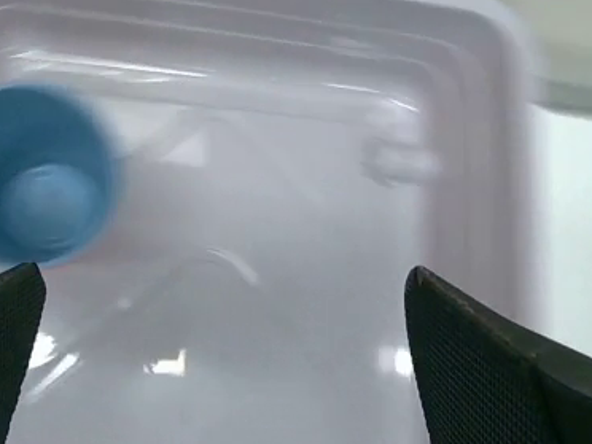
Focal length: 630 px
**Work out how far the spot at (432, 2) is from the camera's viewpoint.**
The spot at (432, 2) has a depth from the camera of 408 mm.

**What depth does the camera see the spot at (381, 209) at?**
The scene depth at the spot at (381, 209) is 497 mm.

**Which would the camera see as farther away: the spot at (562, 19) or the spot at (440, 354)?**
Given the spot at (562, 19) and the spot at (440, 354), the farther one from the lens is the spot at (562, 19).

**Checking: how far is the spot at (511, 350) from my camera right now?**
The distance from the camera to the spot at (511, 350) comes out to 95 mm.

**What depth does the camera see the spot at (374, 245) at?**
The camera sees the spot at (374, 245) at a depth of 492 mm.

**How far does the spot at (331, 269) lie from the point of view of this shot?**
The camera sees the spot at (331, 269) at a depth of 480 mm.

